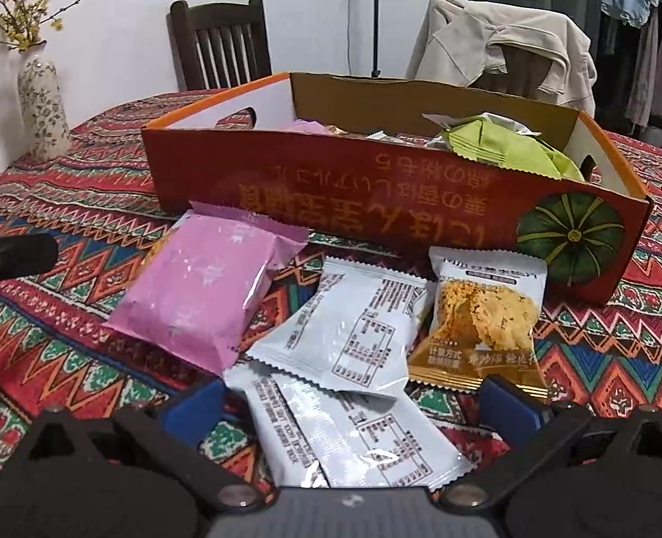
the box at (353, 205) range from camera (centimetres): 21.4
point (264, 53) camera range (centimetres): 108.4
distance camera to point (516, 408) (centimetres): 9.6
point (643, 224) camera distance (centimetres): 14.8
distance camera to point (235, 76) (centimetres): 101.3
point (23, 207) camera depth (centimetres): 31.6
point (534, 190) depth from viewpoint (centimetres): 16.4
est. distance point (264, 53) to point (235, 76) (centimetres): 15.4
